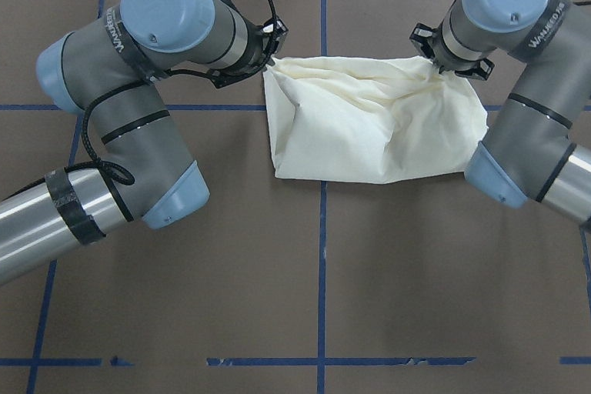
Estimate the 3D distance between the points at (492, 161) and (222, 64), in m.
0.318
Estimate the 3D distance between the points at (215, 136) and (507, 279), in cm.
51.0
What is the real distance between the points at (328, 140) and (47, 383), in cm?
51.6
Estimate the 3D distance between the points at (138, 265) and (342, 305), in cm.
30.9
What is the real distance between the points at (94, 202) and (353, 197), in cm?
41.4
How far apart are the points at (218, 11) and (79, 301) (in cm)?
50.1
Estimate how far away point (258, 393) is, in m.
0.740
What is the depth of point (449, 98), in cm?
86.7
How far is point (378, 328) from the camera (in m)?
0.773
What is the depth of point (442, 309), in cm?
78.8
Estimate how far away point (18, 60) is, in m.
0.928
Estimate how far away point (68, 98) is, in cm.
53.9
